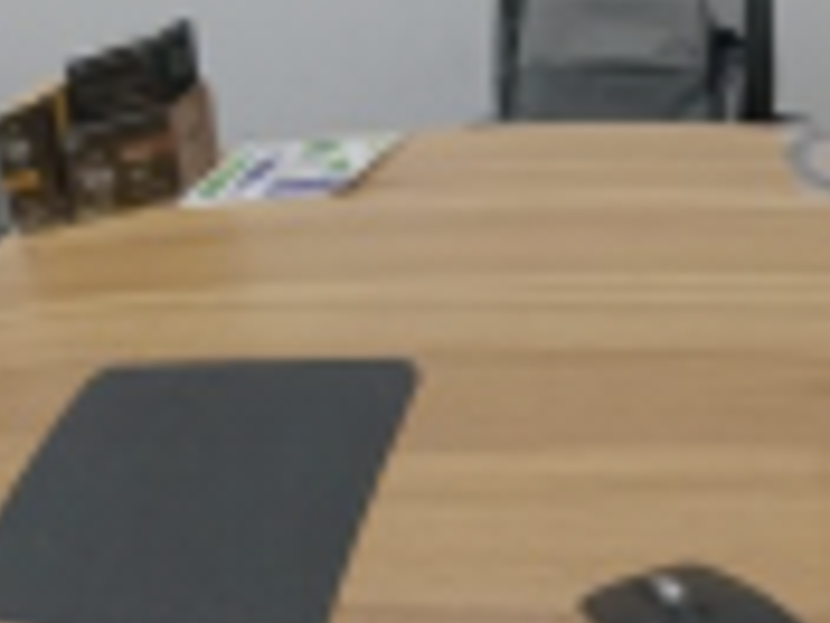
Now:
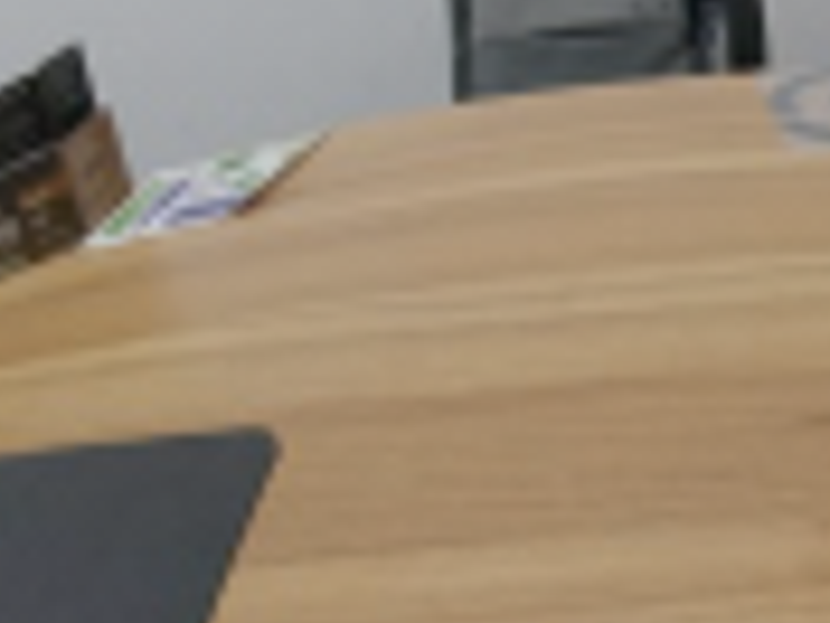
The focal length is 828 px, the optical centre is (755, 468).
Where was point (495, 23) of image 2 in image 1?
[541, 50]
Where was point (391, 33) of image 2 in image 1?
[421, 39]
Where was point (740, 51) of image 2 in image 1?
[752, 97]
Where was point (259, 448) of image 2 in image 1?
[402, 374]
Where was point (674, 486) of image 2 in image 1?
[726, 420]
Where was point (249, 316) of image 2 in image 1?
[371, 277]
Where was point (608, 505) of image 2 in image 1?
[681, 428]
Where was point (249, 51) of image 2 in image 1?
[284, 40]
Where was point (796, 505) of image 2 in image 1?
[809, 437]
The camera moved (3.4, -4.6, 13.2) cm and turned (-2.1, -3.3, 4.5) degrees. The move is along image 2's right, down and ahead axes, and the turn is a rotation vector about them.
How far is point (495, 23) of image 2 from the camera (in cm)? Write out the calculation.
In image 1: (541, 50)
Lens distortion: too large to triangulate
Depth ≈ 87.5 cm
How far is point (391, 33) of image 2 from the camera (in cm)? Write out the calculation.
In image 1: (421, 39)
Lens distortion: too large to triangulate
Depth ≈ 149.5 cm
